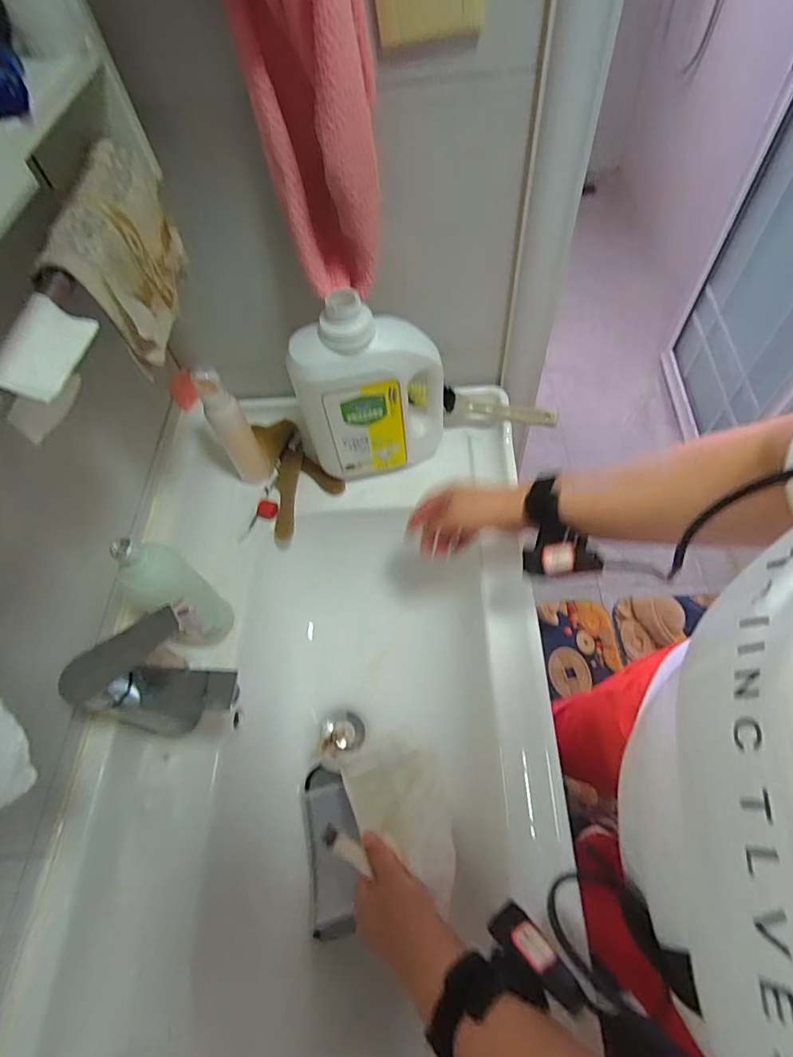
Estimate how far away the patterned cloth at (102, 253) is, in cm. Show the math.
Edge pixels: (104, 138), (160, 367)
True size ≈ 20.6 cm
Size in pixels = √((160 − 104)² + (367 − 138)²) = 236 px
Focal length ≈ 500 px
Distance from the camera = focal length × true size ÷ size in pixels = 500 × 20.6 ÷ 236 = 43.6 cm
